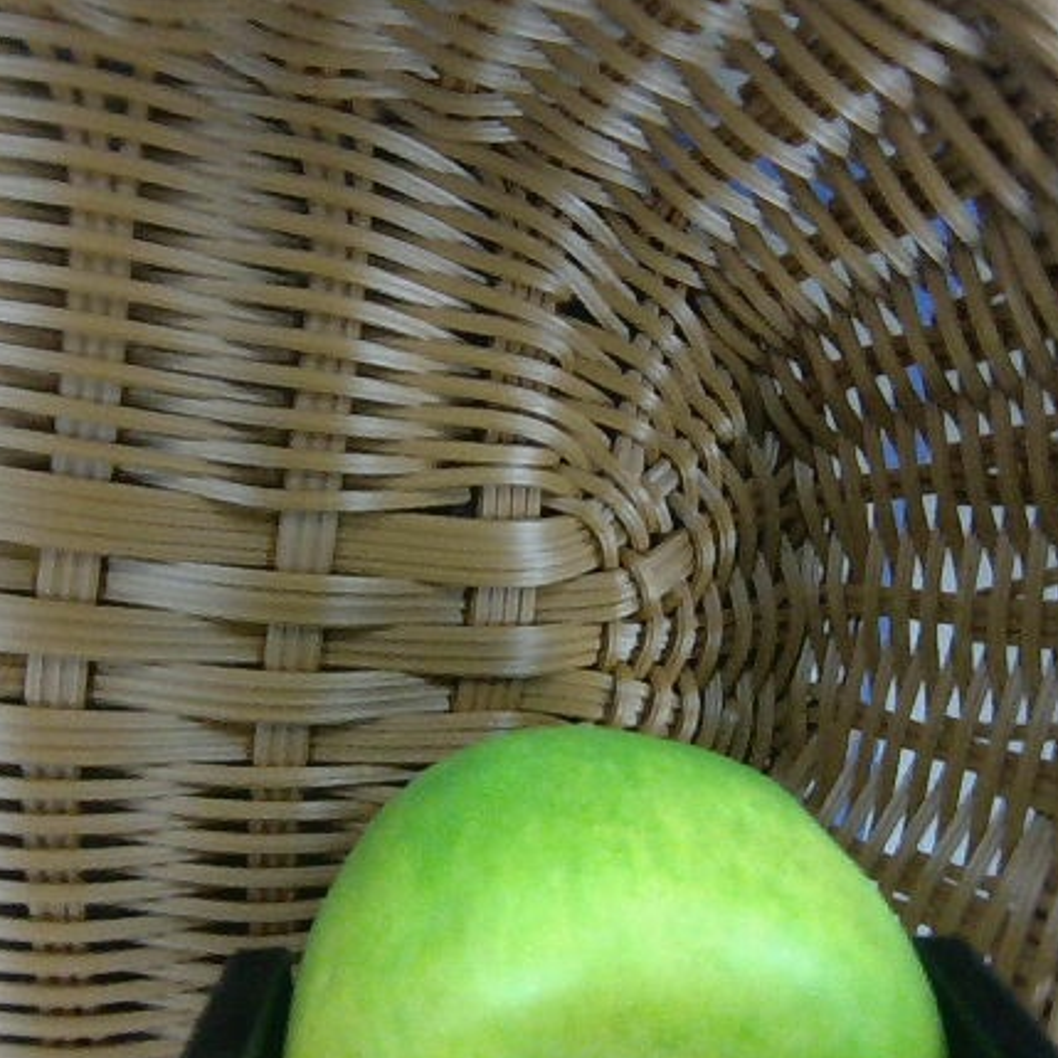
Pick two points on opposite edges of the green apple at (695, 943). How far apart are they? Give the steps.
Physical size ≈ 7.2 cm
Edge pixels: (309, 943), (911, 943)
Apparent size = 911 - 309 = 602 px
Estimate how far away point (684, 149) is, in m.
0.175
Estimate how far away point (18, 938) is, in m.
0.178
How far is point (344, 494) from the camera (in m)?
0.179
